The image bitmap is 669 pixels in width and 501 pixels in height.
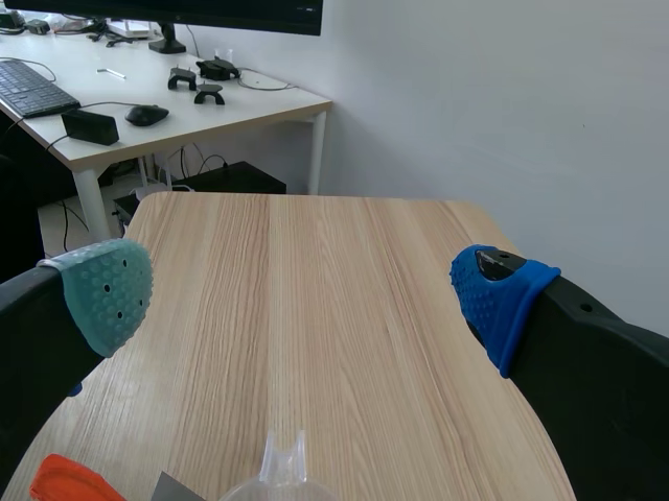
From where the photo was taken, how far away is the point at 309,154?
1280 millimetres

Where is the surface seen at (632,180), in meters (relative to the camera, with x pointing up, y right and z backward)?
(0.128, 0.543, -0.751)

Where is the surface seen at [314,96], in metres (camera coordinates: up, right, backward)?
(0.445, -0.079, -1.193)

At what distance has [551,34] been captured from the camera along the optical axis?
0.755 m

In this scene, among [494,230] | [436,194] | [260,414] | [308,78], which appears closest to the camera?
[260,414]

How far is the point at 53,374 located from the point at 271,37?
136.8cm

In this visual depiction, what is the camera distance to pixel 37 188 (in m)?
1.771

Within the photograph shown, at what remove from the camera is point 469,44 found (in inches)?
33.91

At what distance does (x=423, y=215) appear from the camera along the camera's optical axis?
0.717m

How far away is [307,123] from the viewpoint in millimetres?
1229

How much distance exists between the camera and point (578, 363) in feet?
0.253

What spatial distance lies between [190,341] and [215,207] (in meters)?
0.280

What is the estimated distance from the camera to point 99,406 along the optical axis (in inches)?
14.74

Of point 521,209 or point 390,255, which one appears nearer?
point 390,255

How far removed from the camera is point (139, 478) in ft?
1.083

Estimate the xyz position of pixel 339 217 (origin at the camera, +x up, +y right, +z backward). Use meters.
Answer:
(0.051, -0.003, -0.680)

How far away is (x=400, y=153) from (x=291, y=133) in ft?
1.277

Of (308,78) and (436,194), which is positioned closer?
(436,194)

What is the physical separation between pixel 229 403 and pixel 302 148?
101.0 cm

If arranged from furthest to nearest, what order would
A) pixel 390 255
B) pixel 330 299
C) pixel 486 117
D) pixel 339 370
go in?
pixel 486 117
pixel 390 255
pixel 330 299
pixel 339 370

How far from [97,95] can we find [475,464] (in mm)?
1138

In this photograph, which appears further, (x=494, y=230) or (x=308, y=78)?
(x=308, y=78)

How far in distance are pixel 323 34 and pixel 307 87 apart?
161 mm
